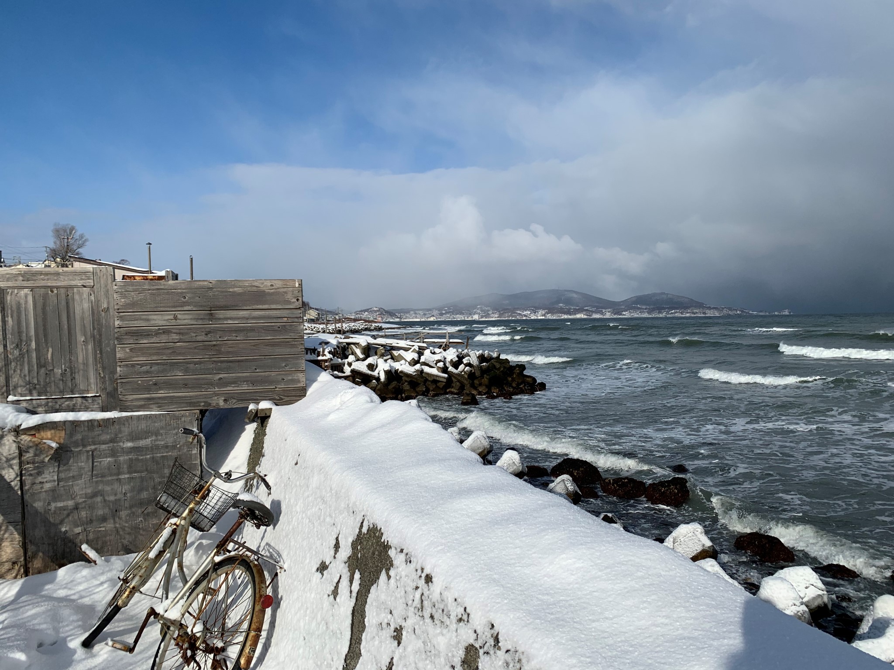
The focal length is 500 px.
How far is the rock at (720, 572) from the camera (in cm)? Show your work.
Edges: (695, 562), (743, 587)
True span ~ 38.2 cm
Span in the image = sqrt((743 - 695)**2 + (587 - 562)**2) = 54 px
Distance from the camera = focal length * true span / span in the image = 500 * 38.2 / 54 = 353.7 cm
